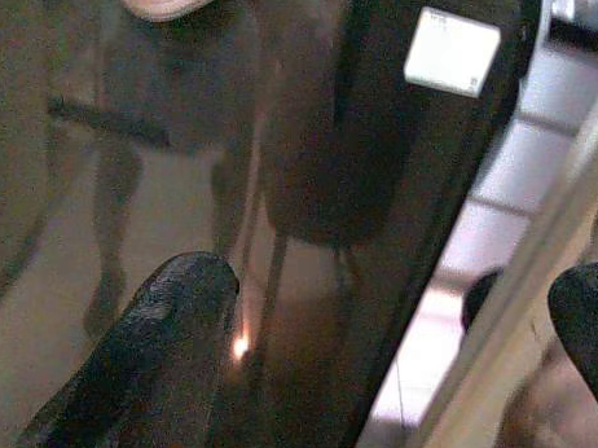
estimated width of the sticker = 5 cm
